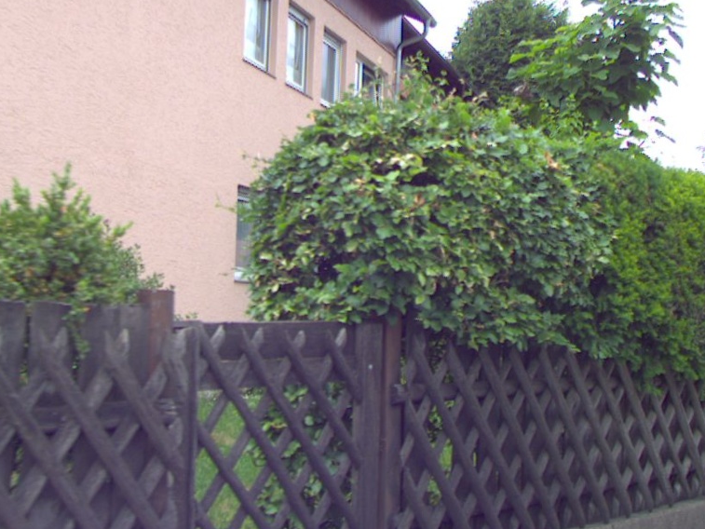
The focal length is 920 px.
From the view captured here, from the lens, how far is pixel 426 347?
3661 mm

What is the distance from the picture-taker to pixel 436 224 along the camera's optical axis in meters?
3.69

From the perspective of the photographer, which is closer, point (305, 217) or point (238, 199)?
point (305, 217)

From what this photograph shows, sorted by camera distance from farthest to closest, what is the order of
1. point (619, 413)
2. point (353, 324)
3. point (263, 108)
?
point (263, 108), point (619, 413), point (353, 324)

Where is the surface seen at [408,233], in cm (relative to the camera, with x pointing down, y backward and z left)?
(-11, -360, -21)

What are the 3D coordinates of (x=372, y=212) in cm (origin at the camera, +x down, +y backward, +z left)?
(-19, -363, -7)

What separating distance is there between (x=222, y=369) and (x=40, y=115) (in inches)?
214

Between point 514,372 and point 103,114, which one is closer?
point 514,372

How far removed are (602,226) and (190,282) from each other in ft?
7.55

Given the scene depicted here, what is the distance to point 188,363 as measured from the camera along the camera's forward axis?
2.79 meters

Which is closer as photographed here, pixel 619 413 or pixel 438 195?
pixel 438 195

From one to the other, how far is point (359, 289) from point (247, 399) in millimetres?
741

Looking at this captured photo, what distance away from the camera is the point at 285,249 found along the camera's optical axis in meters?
3.95

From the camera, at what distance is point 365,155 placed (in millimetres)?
3830

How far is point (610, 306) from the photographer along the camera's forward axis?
14.5 feet

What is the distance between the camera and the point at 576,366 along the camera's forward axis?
14.6ft

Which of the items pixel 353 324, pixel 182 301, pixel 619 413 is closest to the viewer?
pixel 182 301

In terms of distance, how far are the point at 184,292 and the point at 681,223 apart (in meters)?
2.81

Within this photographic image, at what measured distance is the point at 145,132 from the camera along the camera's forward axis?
30.6ft

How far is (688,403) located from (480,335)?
1.89 meters

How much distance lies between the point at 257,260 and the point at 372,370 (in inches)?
30.8

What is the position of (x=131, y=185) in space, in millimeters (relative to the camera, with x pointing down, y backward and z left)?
(-761, -9112, 2214)

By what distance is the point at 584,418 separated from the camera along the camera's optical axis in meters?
4.53
